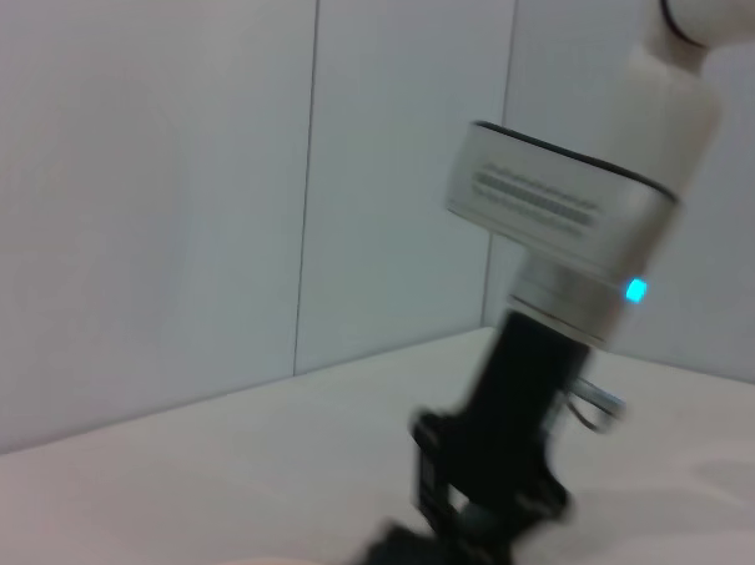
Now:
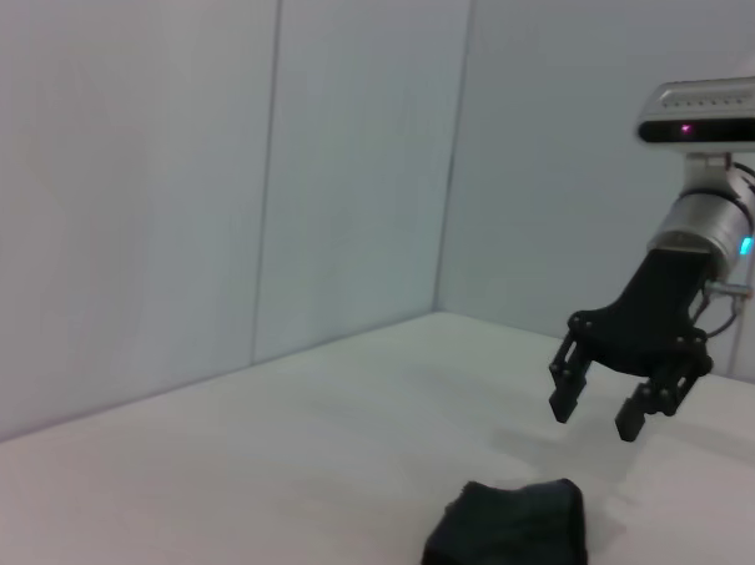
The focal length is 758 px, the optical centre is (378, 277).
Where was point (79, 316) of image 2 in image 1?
[118, 323]
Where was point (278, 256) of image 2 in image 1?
[317, 268]
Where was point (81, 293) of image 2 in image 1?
[120, 301]
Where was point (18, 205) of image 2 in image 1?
[58, 214]
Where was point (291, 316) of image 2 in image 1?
[331, 328]
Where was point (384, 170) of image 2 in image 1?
[425, 183]
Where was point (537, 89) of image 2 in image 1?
[581, 100]
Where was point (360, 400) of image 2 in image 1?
[397, 411]
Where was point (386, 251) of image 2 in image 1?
[428, 265]
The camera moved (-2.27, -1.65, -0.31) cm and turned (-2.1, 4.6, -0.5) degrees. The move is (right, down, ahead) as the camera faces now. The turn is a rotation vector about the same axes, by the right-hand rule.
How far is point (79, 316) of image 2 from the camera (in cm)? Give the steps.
In image 1: (118, 323)
Lens distortion: small
Corrected for the turn = (118, 323) rotated by (2.1, -4.6, 0.5) degrees = (48, 294)
Disparity in x = 48 − 79 = -31 px
Pixels from centre = 48 − 378 = -330 px
Depth = (focal length × move right − pixels from centre × move ahead) / disparity = (758 × (-2.27) − (-330) × (-0.31)) / (-31) = (-1720.66 − 102.3) / (-31) = -1822.96 / (-31) = 58.8 cm
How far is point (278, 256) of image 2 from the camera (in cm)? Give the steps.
In image 1: (317, 268)
Lens distortion: small
Corrected for the turn = (317, 268) rotated by (2.1, -4.6, 0.5) degrees = (255, 239)
Disparity in x = 255 − 278 = -23 px
Pixels from centre = 255 − 378 = -123 px
Depth = (focal length × move right − pixels from centre × move ahead) / disparity = (758 × (-2.27) − (-123) × (-0.31)) / (-23) = (-1720.66 − 38.13) / (-23) = -1758.79 / (-23) = 76.5 cm
